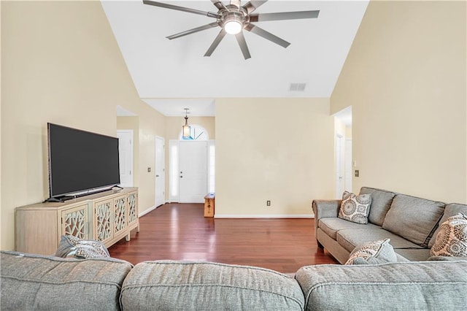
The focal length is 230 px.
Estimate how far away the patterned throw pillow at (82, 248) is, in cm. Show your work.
Edge pixels: (55, 252), (110, 256)
Actual size ≈ 28.4 cm
Apparent size = sqrt((110 - 55)^2 + (256 - 252)^2) = 55 px
Distance from the camera = focal length * actual size / apparent size = 230 * 28.4 / 55 = 118.8 cm
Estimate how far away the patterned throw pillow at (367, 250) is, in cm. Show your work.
Edge pixels: (345, 262), (397, 258)
Actual size ≈ 24.7 cm
Apparent size = sqrt((397 - 345)^2 + (262 - 258)^2) = 52 px
Distance from the camera = focal length * actual size / apparent size = 230 * 24.7 / 52 = 109.2 cm
